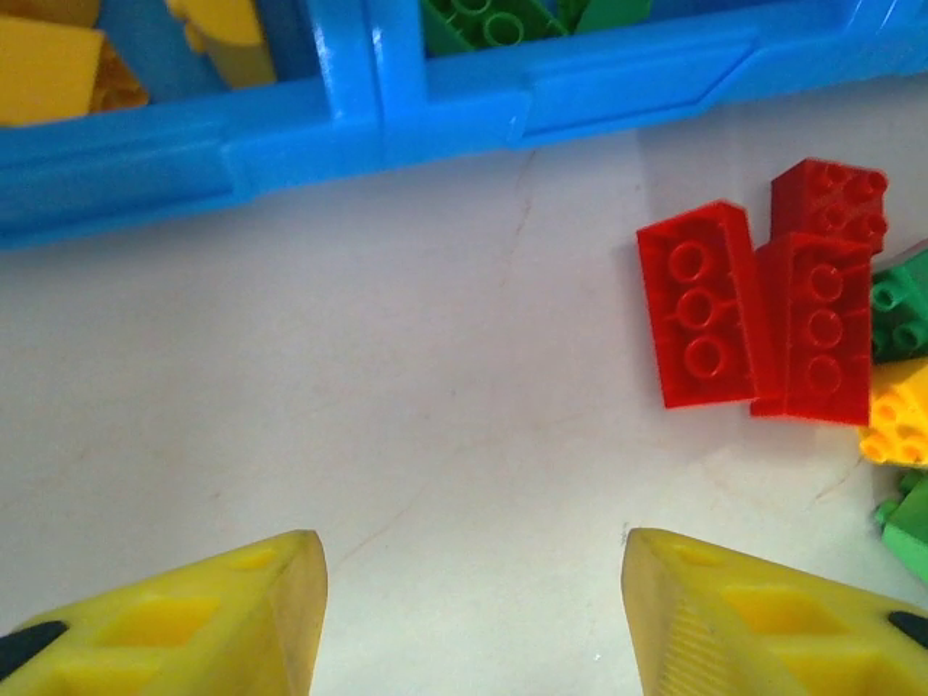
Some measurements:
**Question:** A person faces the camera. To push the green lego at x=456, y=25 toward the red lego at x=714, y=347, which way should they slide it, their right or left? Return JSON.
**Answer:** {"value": "left"}

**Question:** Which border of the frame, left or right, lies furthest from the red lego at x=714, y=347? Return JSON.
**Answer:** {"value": "left"}

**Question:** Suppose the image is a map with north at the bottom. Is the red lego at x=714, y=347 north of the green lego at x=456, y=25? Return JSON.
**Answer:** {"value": "yes"}

